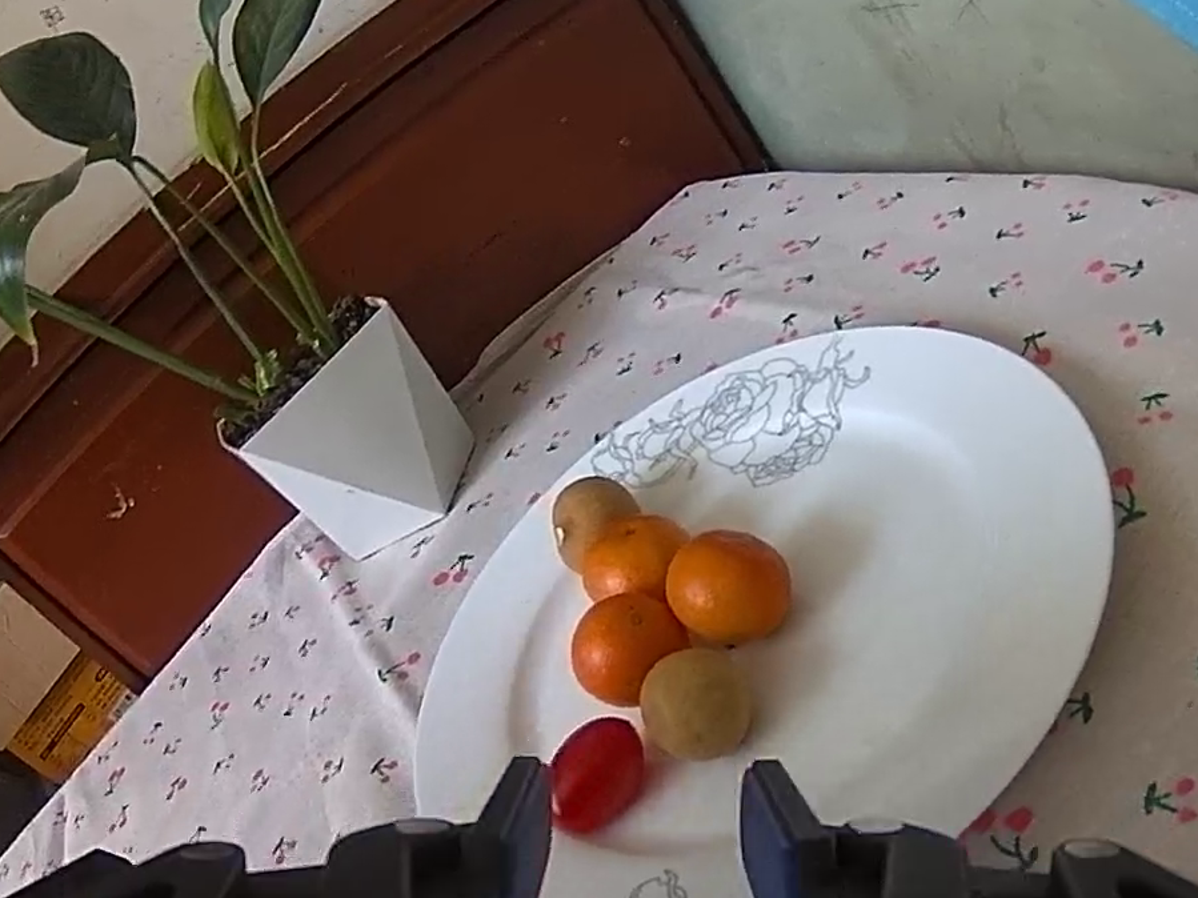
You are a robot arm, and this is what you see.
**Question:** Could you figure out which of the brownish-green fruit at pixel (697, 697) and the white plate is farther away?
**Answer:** The white plate.

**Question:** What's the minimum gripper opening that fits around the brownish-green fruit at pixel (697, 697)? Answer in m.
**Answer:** 0.026 m.

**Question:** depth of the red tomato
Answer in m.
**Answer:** 0.233 m.

